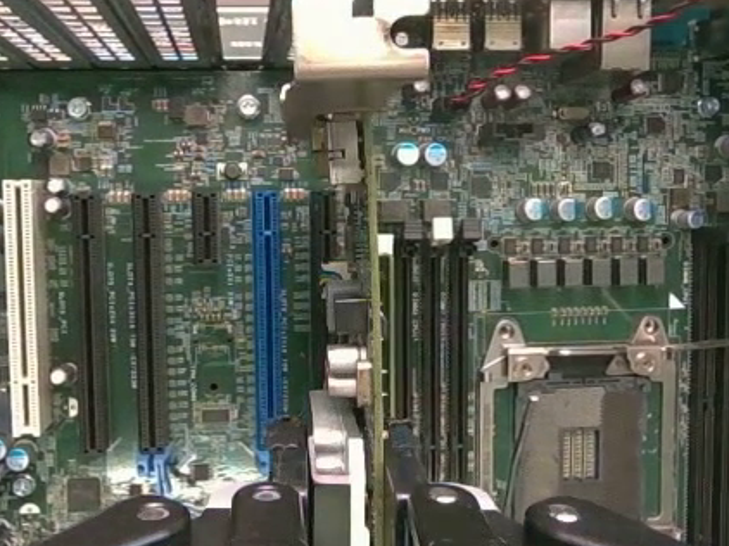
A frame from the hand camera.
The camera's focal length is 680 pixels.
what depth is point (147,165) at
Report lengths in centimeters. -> 23.0 cm
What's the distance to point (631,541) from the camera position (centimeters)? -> 9.9 cm
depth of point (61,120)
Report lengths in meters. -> 0.223 m
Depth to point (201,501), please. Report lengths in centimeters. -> 24.4 cm
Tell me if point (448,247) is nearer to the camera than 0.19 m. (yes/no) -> no
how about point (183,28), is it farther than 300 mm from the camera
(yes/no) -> no
